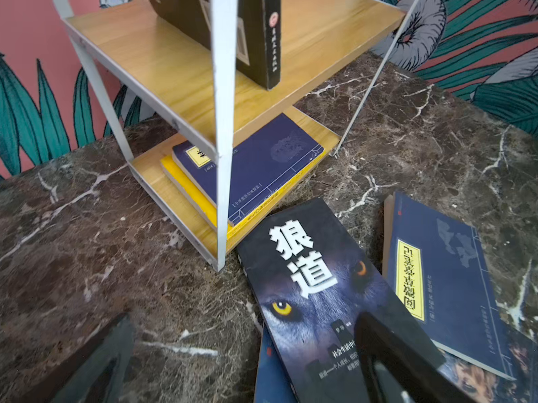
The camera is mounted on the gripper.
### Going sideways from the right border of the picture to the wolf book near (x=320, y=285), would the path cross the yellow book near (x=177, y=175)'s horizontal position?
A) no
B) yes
A)

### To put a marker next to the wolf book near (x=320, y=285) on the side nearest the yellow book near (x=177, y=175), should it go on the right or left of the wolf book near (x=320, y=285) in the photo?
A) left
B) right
A)

